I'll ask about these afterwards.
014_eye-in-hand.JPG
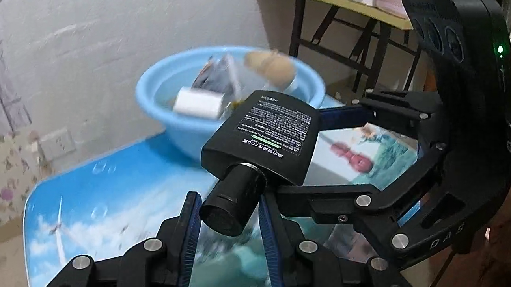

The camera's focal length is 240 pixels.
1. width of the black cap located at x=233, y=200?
2.1 centimetres
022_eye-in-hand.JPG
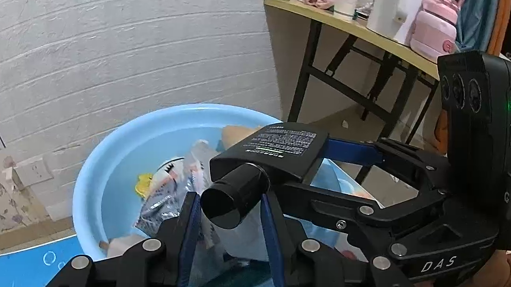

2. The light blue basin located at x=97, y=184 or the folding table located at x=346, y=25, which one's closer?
The light blue basin is in front.
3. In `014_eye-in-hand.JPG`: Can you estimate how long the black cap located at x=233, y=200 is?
I'd put the black cap located at x=233, y=200 at 3.5 centimetres.
